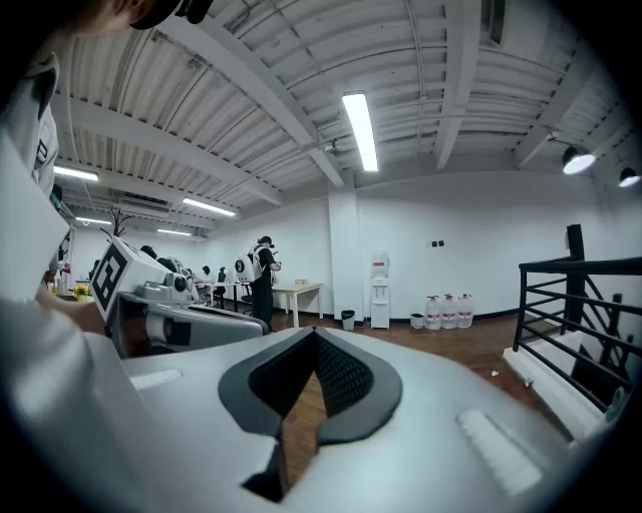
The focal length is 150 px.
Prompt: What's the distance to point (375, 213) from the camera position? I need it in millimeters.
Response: 2725 mm.

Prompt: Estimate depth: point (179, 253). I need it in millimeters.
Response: 4827 mm from the camera.

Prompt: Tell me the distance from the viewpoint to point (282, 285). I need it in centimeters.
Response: The depth is 320.4 cm.

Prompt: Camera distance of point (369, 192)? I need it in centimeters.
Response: 277.8 cm or so.

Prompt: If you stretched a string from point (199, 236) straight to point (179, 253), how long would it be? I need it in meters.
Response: I'd say 1.091 m.

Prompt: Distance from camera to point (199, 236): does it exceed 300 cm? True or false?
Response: true

